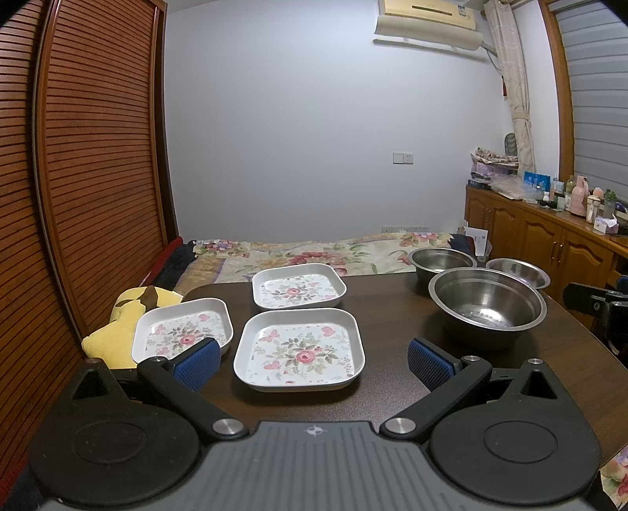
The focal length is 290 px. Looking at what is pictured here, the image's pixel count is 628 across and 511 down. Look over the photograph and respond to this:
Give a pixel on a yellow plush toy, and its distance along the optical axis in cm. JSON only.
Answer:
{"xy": [121, 322], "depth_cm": 51.4}

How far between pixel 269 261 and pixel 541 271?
45.46 inches

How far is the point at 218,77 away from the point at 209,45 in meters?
0.34

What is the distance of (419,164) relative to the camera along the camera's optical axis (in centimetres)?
217.5

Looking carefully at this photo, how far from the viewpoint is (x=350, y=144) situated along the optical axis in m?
2.11

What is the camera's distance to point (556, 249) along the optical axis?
121.4cm

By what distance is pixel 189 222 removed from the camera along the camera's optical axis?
7.613ft

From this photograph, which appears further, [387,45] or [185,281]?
[387,45]

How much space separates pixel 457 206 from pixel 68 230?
103.57 inches

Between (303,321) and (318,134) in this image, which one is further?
(318,134)

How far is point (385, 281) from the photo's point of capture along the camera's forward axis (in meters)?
0.54

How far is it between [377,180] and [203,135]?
145.7 cm

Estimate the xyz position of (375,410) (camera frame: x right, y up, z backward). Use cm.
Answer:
(5.9, -14.0, -27.3)

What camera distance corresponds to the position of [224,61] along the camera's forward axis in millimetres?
1784

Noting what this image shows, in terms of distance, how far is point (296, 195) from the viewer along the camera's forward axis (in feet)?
7.44

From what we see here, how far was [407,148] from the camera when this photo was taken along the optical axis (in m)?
2.12

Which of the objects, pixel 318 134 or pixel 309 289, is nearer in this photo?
pixel 309 289

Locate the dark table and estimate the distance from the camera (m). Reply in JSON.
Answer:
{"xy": [392, 310], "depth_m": 0.448}

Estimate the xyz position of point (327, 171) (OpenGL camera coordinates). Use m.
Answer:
(0.079, 0.798, -2.195)
